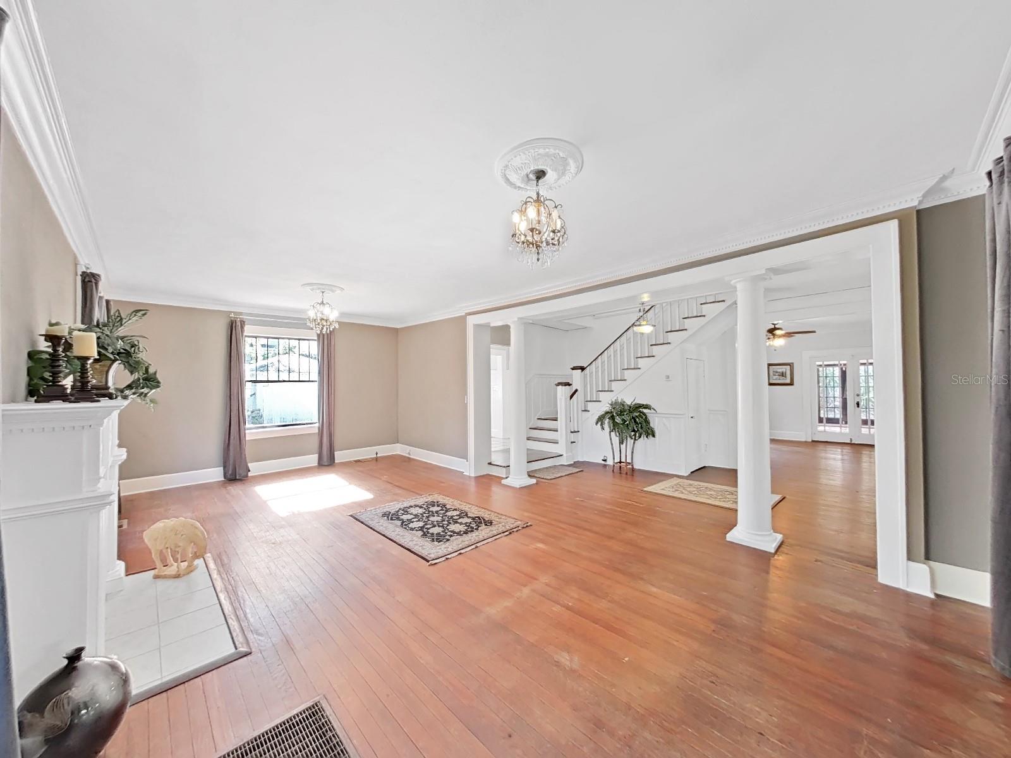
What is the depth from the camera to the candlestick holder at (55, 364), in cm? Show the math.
Edge pixels: (61, 335), (52, 402)
Actual size across the view ≈ 30.2 cm
Apparent size = sqrt((61 - 52)^2 + (402 - 335)^2) = 68 px
Focal length ≈ 400 px
Depth = focal length * actual size / apparent size = 400 * 30.2 / 68 = 177.6 cm
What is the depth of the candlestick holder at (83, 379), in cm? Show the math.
Edge pixels: (83, 356), (83, 402)
Actual size across the view ≈ 20.5 cm
Apparent size = 402 - 356 = 46 px
Depth = focal length * actual size / apparent size = 400 * 20.5 / 46 = 178.3 cm
